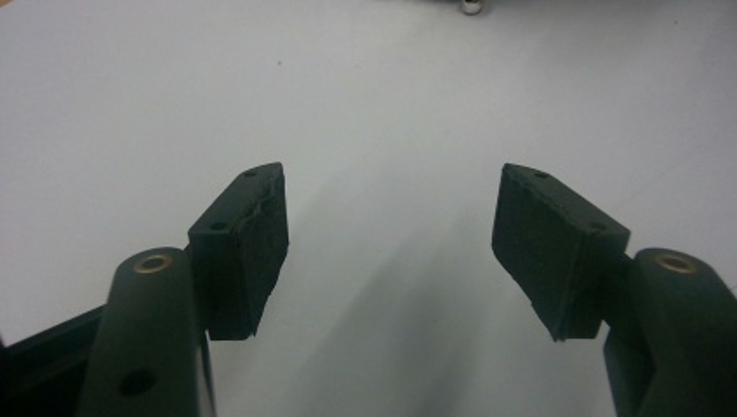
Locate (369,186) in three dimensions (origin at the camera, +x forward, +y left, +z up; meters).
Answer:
(0.151, 0.000, 0.009)

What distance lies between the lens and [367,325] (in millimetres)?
121

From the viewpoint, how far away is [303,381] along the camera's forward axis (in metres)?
0.114

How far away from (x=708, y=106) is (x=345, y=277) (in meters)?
0.157

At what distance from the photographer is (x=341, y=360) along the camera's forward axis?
11.6cm

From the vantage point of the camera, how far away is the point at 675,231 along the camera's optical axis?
123 mm

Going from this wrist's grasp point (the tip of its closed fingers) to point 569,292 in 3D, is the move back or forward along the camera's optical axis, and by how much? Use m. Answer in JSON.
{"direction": "back", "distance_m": 0.031}

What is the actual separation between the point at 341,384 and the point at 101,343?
73 millimetres

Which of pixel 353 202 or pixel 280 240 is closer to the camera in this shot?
pixel 280 240

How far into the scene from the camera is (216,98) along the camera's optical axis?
0.645 feet

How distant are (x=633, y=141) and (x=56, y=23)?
1.204 ft

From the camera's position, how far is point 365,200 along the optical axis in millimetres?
148

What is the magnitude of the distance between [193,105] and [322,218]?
0.105 meters

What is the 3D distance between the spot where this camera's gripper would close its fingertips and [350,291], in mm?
40

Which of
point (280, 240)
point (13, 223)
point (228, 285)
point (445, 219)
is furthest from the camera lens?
point (13, 223)

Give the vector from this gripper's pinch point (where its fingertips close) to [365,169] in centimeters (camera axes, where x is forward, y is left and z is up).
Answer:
(4.9, 0.6, 1.2)

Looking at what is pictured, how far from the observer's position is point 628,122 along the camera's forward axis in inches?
5.91

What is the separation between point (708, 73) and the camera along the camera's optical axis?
0.157 metres

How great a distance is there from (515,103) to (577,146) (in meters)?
0.033

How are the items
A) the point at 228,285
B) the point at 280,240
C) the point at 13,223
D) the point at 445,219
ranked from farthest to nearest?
the point at 13,223
the point at 445,219
the point at 280,240
the point at 228,285

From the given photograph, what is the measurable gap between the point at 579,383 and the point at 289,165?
0.423ft

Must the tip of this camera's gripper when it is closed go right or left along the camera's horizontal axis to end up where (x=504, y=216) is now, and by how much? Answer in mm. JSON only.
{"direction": "right", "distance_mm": 31}

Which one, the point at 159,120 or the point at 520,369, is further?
the point at 159,120

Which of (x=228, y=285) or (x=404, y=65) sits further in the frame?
(x=404, y=65)

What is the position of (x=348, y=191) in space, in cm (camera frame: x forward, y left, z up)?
(15.1, 0.8, 0.7)

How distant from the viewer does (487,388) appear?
106 millimetres

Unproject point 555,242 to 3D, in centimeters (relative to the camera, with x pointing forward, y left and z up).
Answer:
(8.1, -4.0, -0.7)
